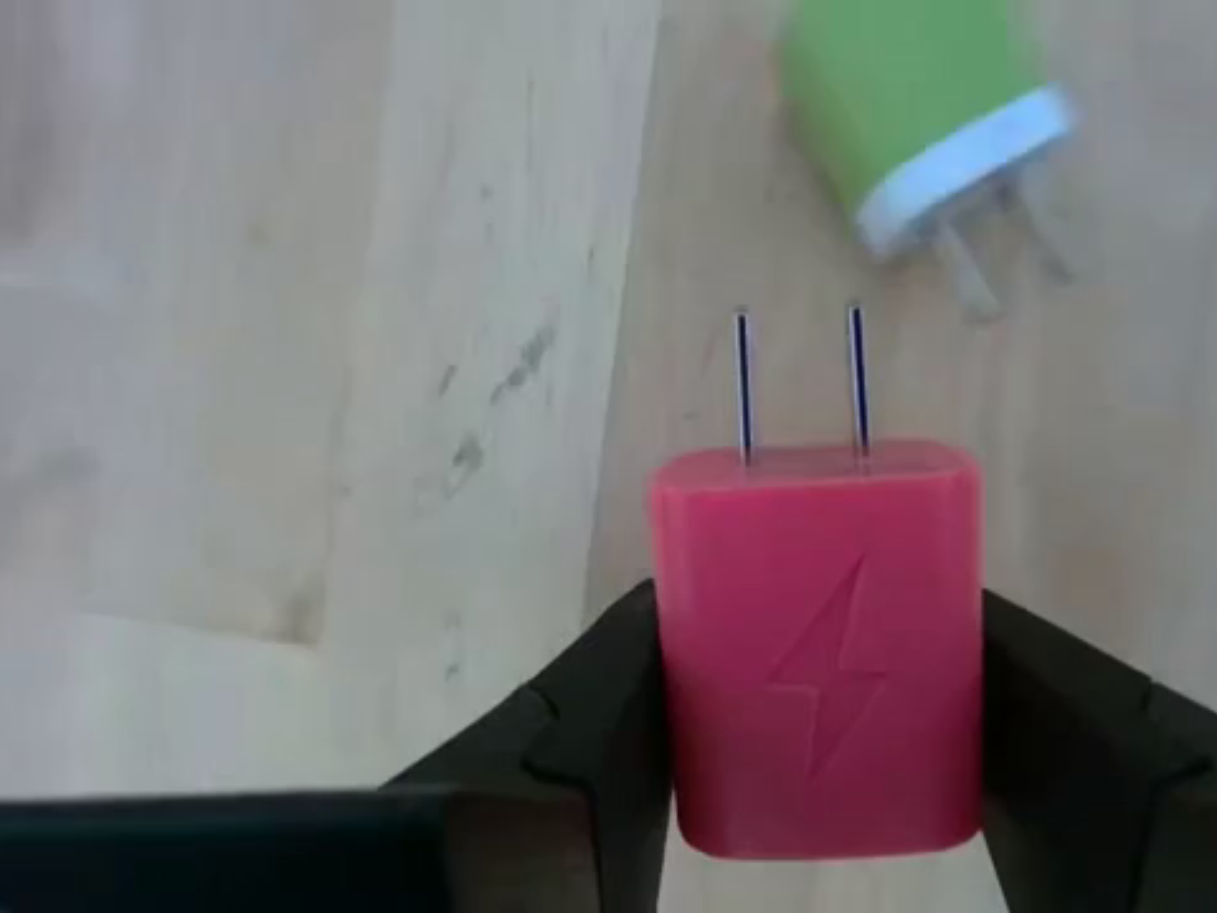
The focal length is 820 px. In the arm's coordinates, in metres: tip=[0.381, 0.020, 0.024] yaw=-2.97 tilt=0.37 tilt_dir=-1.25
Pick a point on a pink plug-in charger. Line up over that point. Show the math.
Pink plug-in charger: pixel (817, 665)
Where the gripper would land: (805, 608)
Offset right in the picture: about 0.001 m
Offset up in the picture: about -0.001 m
Picture right, in the arm's axes = (cos(yaw), sin(yaw)) = (cos(-2.97), sin(-2.97)) = (-0.985, -0.171)
Picture up, in the arm's axes = (-sin(yaw), cos(yaw)) = (0.171, -0.985)
Move = offset right * picture right + offset up * picture up = 0.001 * (-0.985, -0.171) + (-0.001) * (0.171, -0.985) = (-0.001, 0.001) m
New position = tip + move = (0.381, 0.020) + (-0.001, 0.001) = (0.380, 0.021) m
Distance to move = sqrt((-0.001)^2 + 0.001^2) = 0.001 m
Lined up to begin with (within 0.02 m)? 0.001 < 0.02, so yes
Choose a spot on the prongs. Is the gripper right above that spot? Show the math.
Prongs: pixel (860, 381)
Where the gripper would land: (805, 608)
Offset right in the picture: about 0.011 m
Offset up in the picture: about 0.034 m
Picture right, in the arm's axes = (cos(yaw), sin(yaw)) = (cos(-2.97), sin(-2.97)) = (-0.985, -0.171)
Picture up, in the arm's axes = (-sin(yaw), cos(yaw)) = (0.171, -0.985)
Move = offset right * picture right + offset up * picture up = 0.011 * (-0.985, -0.171) + 0.034 * (0.171, -0.985) = (-0.005, -0.035) m
New position = tip + move = (0.381, 0.020) + (-0.005, -0.035) = (0.376, -0.015) m
Distance to move = sqrt((-0.005)^2 + (-0.035)^2) = 0.035 m
Lined up (within 0.02 m)? 0.035 >= 0.02, so no
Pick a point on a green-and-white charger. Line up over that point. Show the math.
Green-and-white charger: pixel (919, 115)
Where the gripper would land: (805, 608)
Offset right in the picture: about 0.016 m
Offset up in the picture: about 0.066 m
Picture right, in the arm's axes = (cos(yaw), sin(yaw)) = (cos(-2.97), sin(-2.97)) = (-0.985, -0.171)
Picture up, in the arm's axes = (-sin(yaw), cos(yaw)) = (0.171, -0.985)
Move = offset right * picture right + offset up * picture up = 0.016 * (-0.985, -0.171) + 0.066 * (0.171, -0.985) = (-0.004, -0.068) m
New position = tip + move = (0.381, 0.020) + (-0.004, -0.068) = (0.377, -0.048) m
Distance to move = sqrt((-0.004)^2 + (-0.068)^2) = 0.068 m
Lined up to begin with (within 0.02 m)? 0.068 >= 0.02, so no
